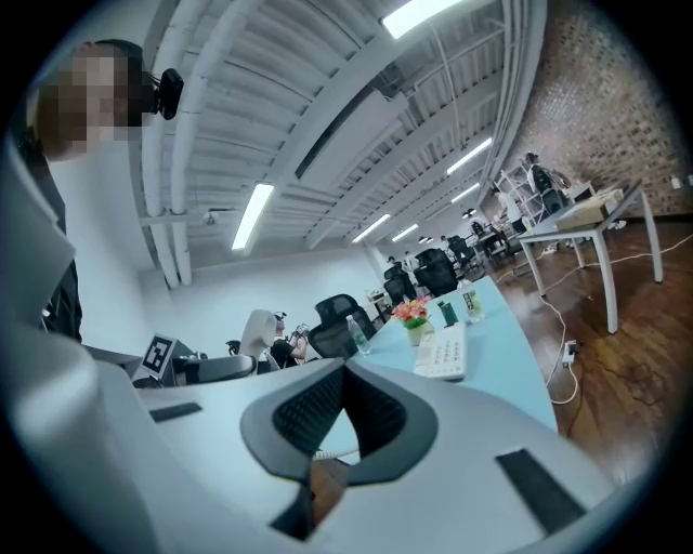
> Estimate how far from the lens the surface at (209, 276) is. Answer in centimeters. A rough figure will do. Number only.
240
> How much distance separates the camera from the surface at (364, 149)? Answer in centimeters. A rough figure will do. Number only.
186
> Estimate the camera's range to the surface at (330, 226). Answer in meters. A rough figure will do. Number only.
3.58
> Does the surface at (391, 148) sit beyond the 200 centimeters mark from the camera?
yes
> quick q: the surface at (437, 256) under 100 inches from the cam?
yes
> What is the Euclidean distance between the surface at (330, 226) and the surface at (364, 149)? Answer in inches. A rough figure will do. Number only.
75
